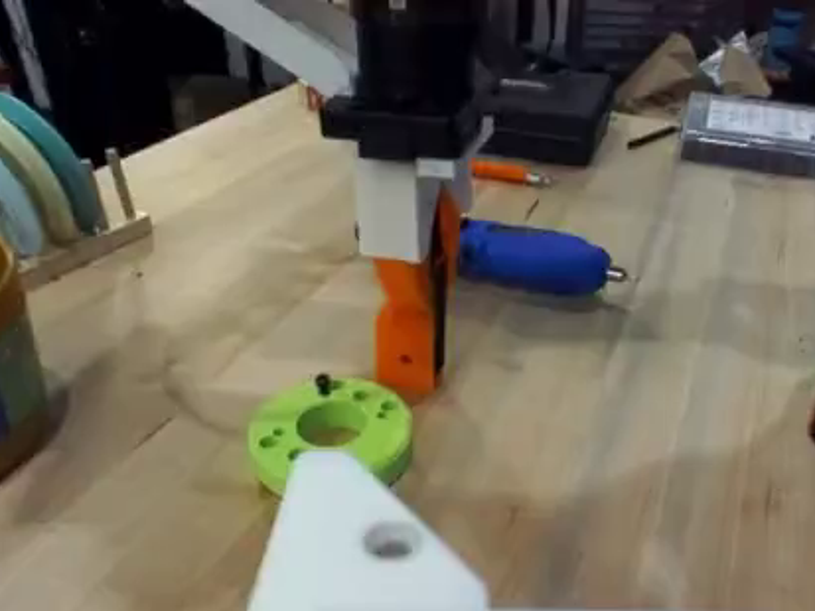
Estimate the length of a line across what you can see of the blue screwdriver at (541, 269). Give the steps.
Real size ≈ 4.4 cm
Edges: (538, 290), (547, 232)
Size in the image = √((547 − 538)² + (290 − 232)²) = 59 px
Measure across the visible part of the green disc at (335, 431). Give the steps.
Real size ≈ 8.7 cm
Edges: (248, 440), (411, 425)
Size in the image = √((411 − 248)² + (440 − 425)²) = 164 px
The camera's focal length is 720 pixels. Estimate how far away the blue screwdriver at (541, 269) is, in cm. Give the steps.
Depth = focal length × real size ÷ size in the image = 720 × 4.4 ÷ 59 = 53.7 cm
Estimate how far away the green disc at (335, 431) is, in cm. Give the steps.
Depth = focal length × real size ÷ size in the image = 720 × 8.7 ÷ 164 = 38.2 cm
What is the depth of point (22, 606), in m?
0.317
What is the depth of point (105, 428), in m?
0.412
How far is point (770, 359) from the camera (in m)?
0.502
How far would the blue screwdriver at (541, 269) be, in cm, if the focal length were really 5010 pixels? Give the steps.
Depth = focal length × real size ÷ size in the image = 5010 × 4.4 ÷ 59 = 373.6 cm
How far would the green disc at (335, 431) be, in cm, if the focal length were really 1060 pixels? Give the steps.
Depth = focal length × real size ÷ size in the image = 1060 × 8.7 ÷ 164 = 56.2 cm
